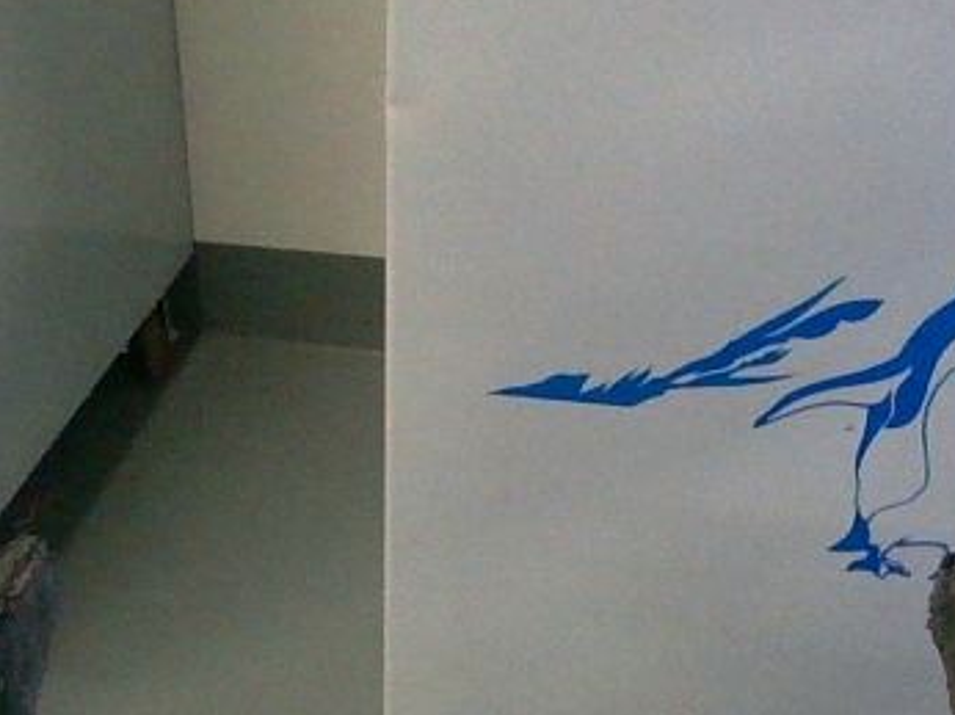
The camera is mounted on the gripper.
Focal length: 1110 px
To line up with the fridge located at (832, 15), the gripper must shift right.
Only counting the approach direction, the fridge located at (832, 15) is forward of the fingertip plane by 8.4 inches.
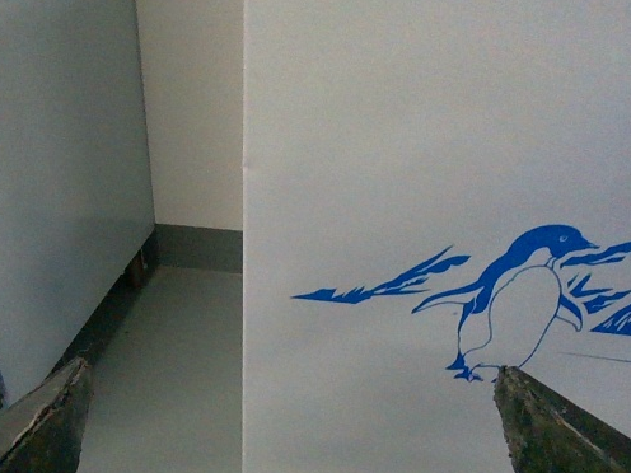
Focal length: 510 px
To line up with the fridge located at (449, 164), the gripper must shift right.
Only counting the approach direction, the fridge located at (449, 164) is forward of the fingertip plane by 8.3 inches.
